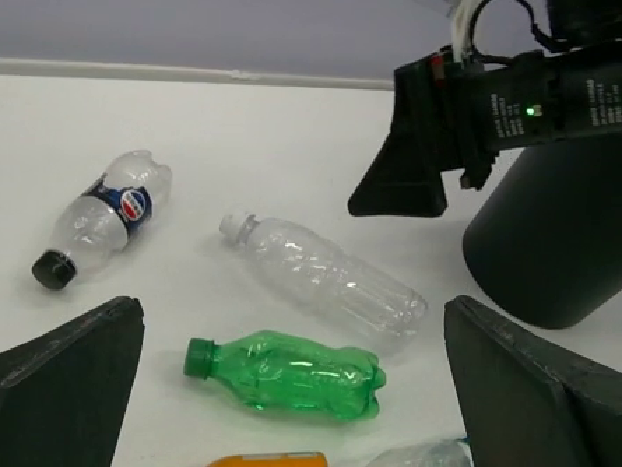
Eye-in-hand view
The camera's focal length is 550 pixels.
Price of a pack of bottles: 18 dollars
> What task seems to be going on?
Robot grippers seem to be picking up or sorting plastic bottles.
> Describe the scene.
Several plastic bottles lie on a white surface, including clear ones and a green one. A black robotic gripper reaches in from the upper right, beside a large dark cylindrical object. Two dark fingers frame the lower left and right of the view.
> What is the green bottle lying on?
The green bottle is lying on a white surface.
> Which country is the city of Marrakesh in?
Marrakesh is in Morocco.
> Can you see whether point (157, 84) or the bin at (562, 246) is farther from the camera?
Point (157, 84) is farther.
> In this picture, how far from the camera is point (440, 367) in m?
The depth is 0.54 m.
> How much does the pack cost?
The pack costs 18 dollars.
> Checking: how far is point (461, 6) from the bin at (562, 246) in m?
Straight line: 0.30 m.
